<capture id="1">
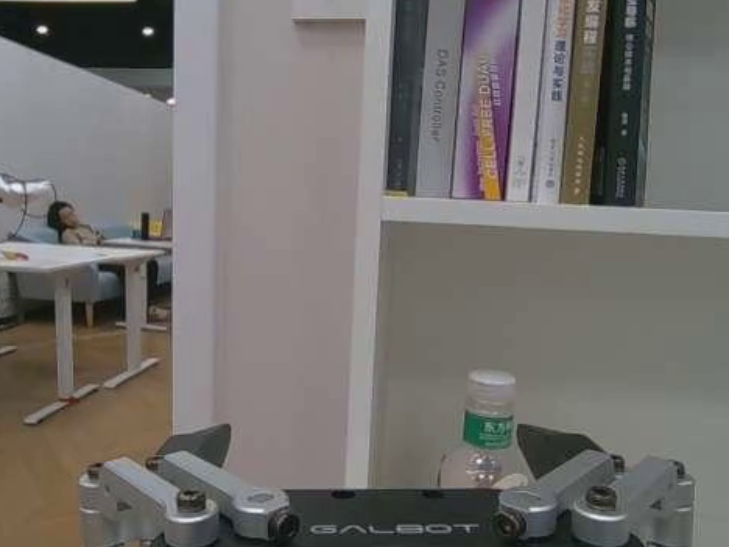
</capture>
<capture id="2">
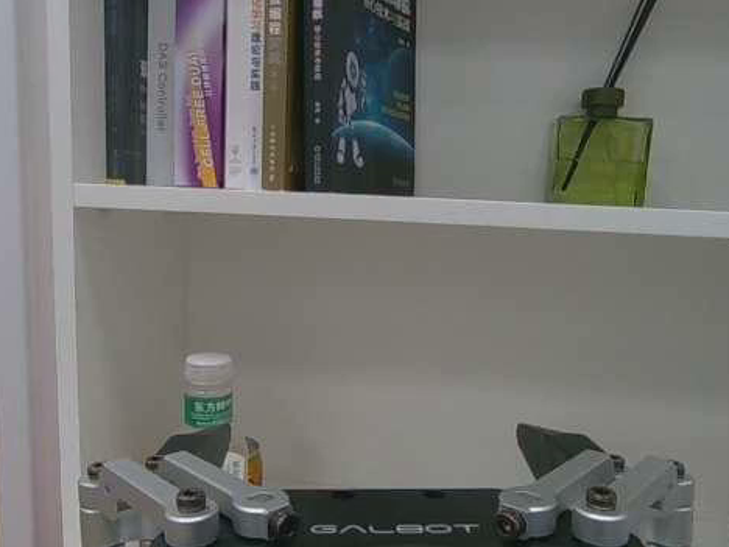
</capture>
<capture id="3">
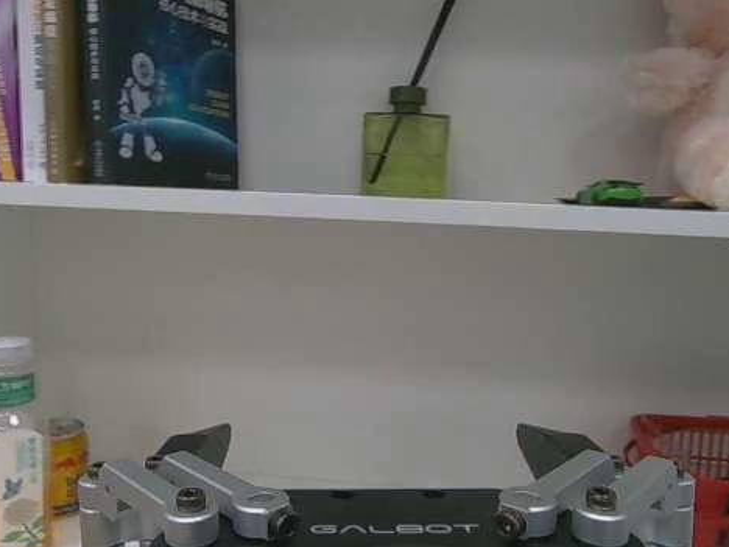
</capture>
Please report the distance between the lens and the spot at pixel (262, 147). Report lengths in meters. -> I'd estimate 0.67 m.
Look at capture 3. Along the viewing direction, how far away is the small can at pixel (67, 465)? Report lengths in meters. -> 0.59 m.
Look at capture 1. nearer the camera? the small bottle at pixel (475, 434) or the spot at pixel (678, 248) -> Pretty sure it's the small bottle at pixel (475, 434).
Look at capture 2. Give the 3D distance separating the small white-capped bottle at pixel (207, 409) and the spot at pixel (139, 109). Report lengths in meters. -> 0.25 m or so.
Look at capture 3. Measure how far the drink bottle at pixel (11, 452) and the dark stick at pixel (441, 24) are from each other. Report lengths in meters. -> Best guess: 0.57 m.
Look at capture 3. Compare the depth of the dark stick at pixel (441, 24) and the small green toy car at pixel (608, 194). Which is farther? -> The dark stick.
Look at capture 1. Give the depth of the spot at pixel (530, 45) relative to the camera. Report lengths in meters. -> 0.48 m or so.
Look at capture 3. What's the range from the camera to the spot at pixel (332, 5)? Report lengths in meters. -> It's 0.65 m away.
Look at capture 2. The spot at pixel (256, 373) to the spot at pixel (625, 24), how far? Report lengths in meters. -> My estimate is 0.53 m.
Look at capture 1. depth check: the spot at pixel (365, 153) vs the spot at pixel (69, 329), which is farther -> It would be the spot at pixel (69, 329).
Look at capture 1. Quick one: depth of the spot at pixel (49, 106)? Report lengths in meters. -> I'd say 4.85 m.
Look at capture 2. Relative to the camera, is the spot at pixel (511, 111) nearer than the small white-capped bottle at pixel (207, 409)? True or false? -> false
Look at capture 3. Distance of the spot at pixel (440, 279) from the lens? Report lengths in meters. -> 0.68 m from the camera.
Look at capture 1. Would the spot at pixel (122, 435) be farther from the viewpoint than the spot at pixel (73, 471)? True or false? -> true
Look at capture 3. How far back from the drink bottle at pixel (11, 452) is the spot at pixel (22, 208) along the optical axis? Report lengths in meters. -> That's about 0.18 m.
